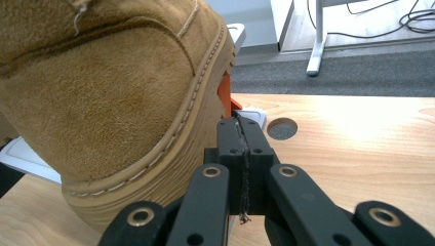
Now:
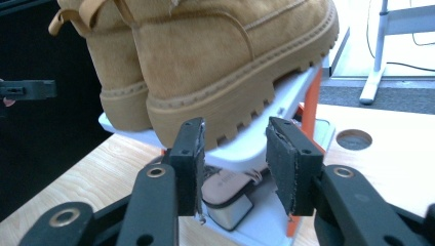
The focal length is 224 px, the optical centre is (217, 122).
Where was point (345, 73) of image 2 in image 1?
[292, 47]
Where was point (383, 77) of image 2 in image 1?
[325, 48]
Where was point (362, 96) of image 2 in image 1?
[308, 69]
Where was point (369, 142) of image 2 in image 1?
[296, 130]
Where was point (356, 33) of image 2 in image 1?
[299, 6]
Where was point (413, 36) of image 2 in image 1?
[348, 6]
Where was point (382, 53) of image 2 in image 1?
[322, 25]
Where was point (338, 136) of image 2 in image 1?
[268, 127]
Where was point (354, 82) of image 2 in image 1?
[301, 55]
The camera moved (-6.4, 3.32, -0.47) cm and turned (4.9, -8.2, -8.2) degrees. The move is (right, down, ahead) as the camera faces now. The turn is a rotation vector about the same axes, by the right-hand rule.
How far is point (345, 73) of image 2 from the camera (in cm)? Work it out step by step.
Match in image 1: (292, 47)
Lens distortion: small
Corrected for the turn = (292, 47) rotated by (-4.9, 8.2, 8.2) degrees = (337, 78)
Disparity in x = 337 − 345 = -8 px, too small to triangulate
Depth ≈ 157.4 cm
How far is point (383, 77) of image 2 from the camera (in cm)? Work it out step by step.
Match in image 1: (325, 48)
Lens distortion: small
Corrected for the turn = (325, 48) rotated by (-4.9, 8.2, 8.2) degrees = (374, 83)
Disparity in x = 374 − 383 = -9 px, too small to triangulate
Depth ≈ 142.0 cm
